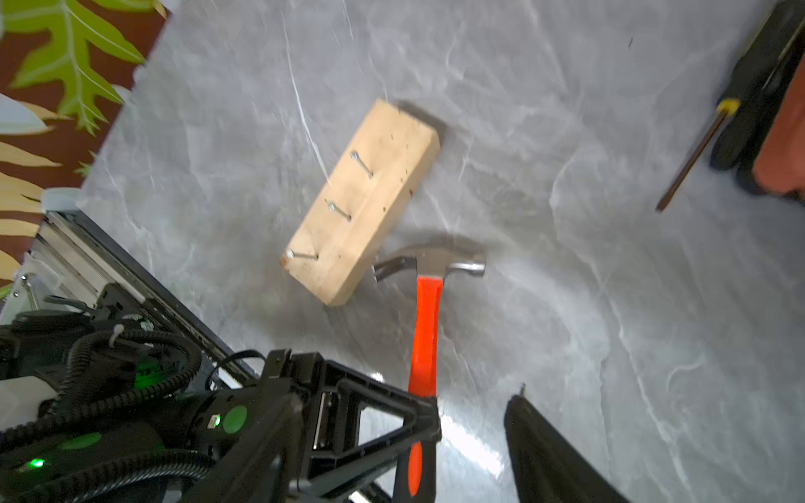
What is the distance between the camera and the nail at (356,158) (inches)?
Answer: about 11.5 inches
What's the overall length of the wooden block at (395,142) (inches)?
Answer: about 7.9 inches
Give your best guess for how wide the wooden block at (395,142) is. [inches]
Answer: about 3.3 inches
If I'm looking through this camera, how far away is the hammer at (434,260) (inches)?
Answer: about 11.6 inches
